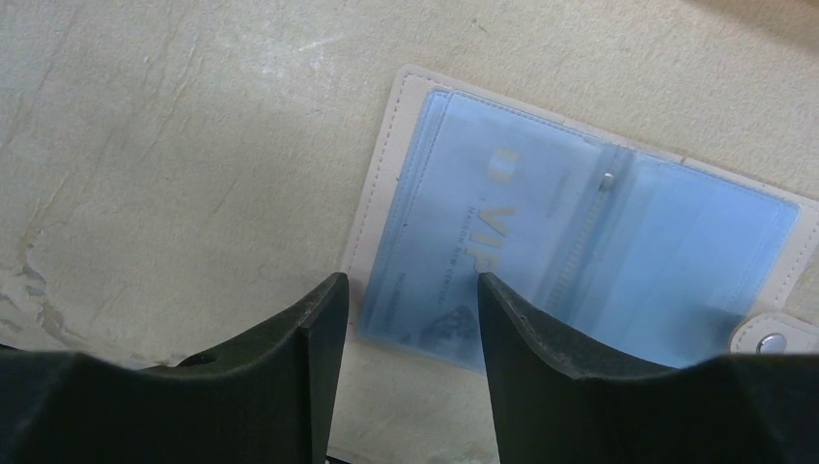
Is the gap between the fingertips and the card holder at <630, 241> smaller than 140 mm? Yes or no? Yes
